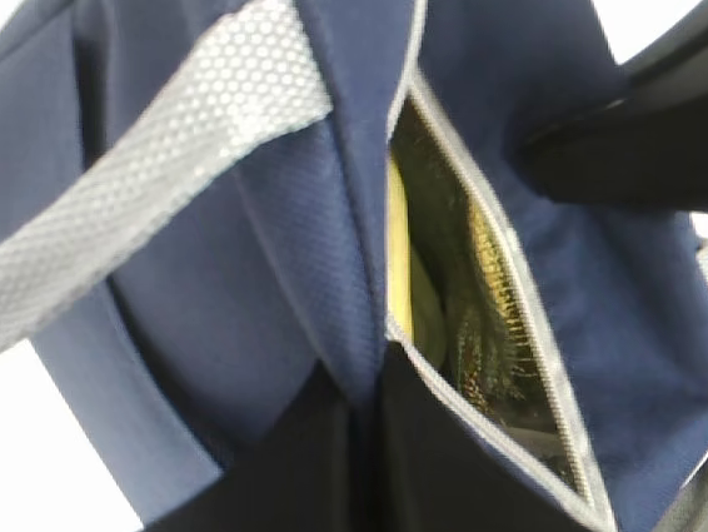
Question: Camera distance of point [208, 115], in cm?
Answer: 9.1 centimetres

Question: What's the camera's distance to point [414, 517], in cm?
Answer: 6.6 centimetres

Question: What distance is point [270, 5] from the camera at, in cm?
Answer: 8.8 centimetres

